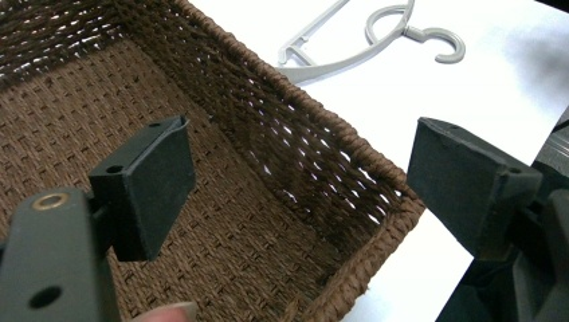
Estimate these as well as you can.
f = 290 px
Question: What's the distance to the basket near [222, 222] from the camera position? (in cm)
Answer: The depth is 23.3 cm.

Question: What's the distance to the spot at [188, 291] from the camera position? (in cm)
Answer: The depth is 20.3 cm.

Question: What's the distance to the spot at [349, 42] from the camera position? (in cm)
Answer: The depth is 38.4 cm.

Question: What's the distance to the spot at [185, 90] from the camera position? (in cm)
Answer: The depth is 30.4 cm.

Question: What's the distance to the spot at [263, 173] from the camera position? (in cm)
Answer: The depth is 25.2 cm.

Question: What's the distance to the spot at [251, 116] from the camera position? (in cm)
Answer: The depth is 21.3 cm.

